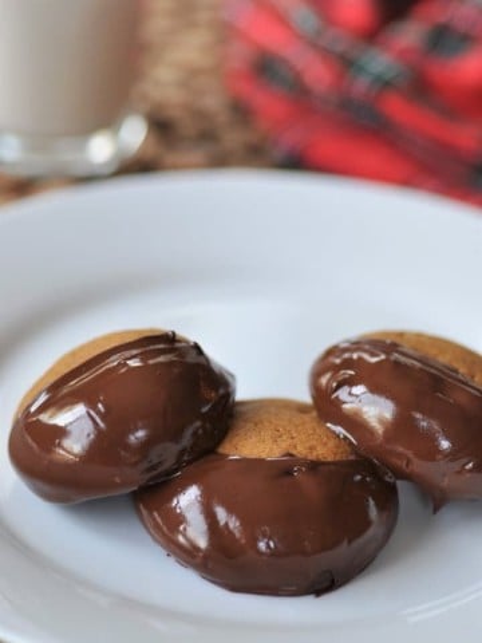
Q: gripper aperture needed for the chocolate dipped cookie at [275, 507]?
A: Roughly 5.4 centimeters.
